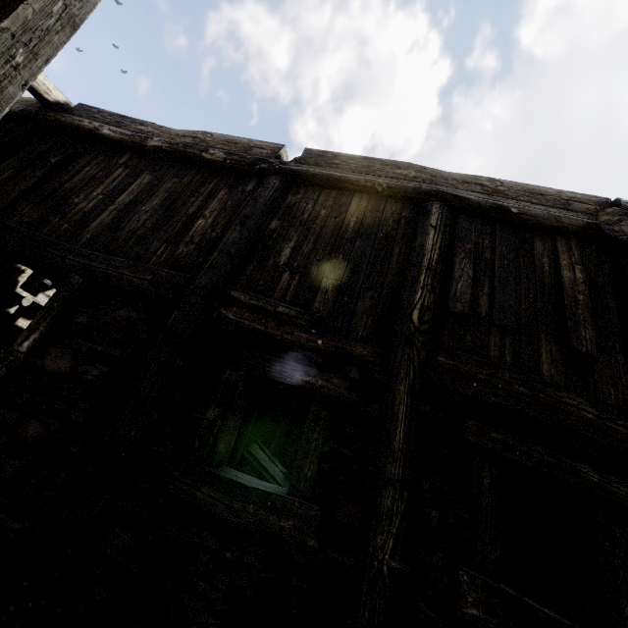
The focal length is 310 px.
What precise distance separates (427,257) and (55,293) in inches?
177

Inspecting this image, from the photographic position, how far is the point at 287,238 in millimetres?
4117

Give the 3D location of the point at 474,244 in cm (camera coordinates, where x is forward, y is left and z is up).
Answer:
(396, -202, 87)

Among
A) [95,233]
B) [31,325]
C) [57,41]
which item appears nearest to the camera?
[57,41]

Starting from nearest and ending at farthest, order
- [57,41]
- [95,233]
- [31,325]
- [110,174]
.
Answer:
[57,41] → [31,325] → [95,233] → [110,174]

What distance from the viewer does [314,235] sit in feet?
13.6

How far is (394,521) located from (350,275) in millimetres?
2512

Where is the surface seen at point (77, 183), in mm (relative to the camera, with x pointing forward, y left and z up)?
(4922, 3714, 2038)

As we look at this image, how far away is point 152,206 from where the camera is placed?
4613mm

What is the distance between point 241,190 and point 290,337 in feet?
8.46

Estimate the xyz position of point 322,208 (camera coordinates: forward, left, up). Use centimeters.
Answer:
(441, -12, 148)

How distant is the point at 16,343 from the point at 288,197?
3.74 m

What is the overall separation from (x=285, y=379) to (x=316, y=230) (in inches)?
82.2

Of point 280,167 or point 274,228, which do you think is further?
point 280,167

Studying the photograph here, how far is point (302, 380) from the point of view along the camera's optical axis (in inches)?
123

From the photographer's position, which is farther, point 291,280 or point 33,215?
point 33,215

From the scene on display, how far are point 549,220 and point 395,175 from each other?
206 centimetres

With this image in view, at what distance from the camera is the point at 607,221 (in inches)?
149

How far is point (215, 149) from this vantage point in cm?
507

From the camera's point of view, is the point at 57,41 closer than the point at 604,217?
Yes

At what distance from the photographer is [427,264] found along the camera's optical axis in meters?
3.67

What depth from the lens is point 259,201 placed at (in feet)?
14.3

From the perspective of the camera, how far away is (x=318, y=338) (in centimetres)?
341
